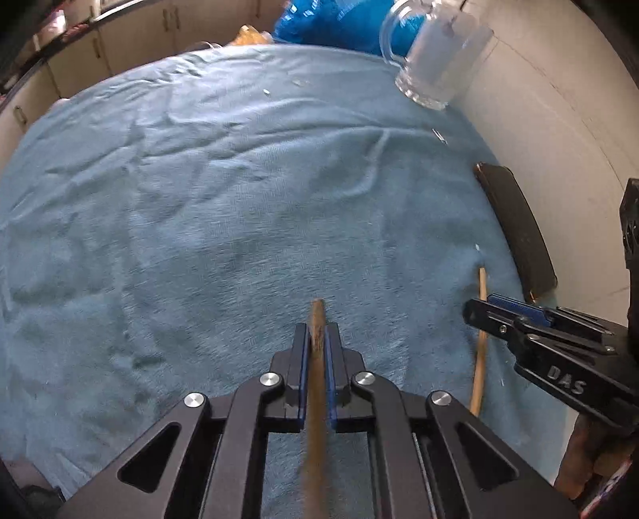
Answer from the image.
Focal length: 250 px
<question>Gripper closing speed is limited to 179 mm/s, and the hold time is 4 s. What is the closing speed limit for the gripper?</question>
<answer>179 mm/s</answer>
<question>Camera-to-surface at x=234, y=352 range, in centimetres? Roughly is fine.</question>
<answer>Roughly 12 cm.</answer>
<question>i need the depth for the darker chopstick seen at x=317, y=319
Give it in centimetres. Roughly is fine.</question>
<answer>It's 13 cm away.</answer>
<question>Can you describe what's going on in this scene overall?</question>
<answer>A surface covered with a wrinkled blue cloth fills most of the view, with a black gripper at the bottom lined up with a thin wooden stick. A second black gripper marked DAS reaches in from the right near another stick and a dark flat object. A clear glass mug stands near the far edge, with cabinets and a pale tiled floor beyond.</answer>
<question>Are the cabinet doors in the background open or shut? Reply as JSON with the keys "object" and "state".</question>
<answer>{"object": "cabinet doors", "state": "shut"}</answer>
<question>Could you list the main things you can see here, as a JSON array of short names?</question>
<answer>["blue cloth", "clear glass mug", "two thin wooden sticks", "dark flat rectangular object", "black gripper jaws", "second black gripper marked DAS", "blue plastic bag", "cabinets"]</answer>
